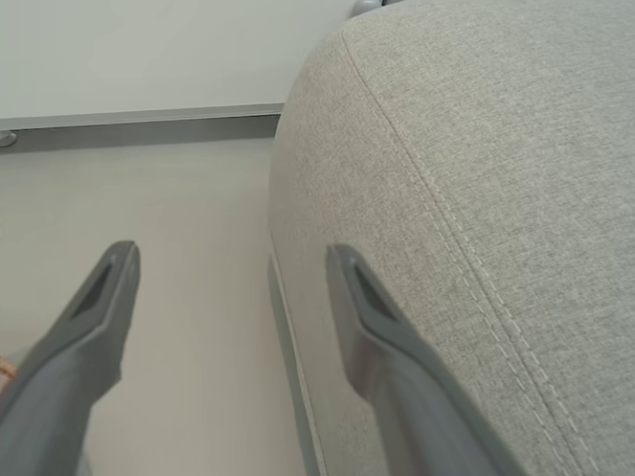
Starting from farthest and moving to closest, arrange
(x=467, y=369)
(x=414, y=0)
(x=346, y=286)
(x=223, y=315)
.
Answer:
(x=223, y=315)
(x=414, y=0)
(x=467, y=369)
(x=346, y=286)

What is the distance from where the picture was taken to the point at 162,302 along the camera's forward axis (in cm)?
56.7

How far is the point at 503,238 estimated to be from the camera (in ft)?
0.769

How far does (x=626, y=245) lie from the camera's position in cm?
22.0

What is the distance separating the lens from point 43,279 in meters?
0.560

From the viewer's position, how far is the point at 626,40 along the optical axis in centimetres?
32.3

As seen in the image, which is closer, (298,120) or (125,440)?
(298,120)

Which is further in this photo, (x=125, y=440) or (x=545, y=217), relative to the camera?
(x=125, y=440)

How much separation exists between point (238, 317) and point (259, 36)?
0.391 m

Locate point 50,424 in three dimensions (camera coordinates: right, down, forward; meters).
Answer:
(-0.038, 0.027, 0.062)

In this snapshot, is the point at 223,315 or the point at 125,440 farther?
the point at 223,315

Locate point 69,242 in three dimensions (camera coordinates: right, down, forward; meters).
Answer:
(-0.342, 0.008, 0.603)

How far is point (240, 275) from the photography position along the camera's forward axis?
0.612m

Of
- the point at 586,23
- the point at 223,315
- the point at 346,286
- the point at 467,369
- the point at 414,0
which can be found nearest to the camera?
the point at 346,286

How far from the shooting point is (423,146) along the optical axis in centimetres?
28.0

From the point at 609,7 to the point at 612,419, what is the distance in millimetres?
301

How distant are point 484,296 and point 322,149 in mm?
159

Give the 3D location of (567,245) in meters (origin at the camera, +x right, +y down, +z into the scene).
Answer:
(0.104, 0.003, 0.224)

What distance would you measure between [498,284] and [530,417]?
0.177 ft

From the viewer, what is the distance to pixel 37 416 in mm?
63

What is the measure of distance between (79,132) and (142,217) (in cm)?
24.6

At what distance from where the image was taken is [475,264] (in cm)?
23.3
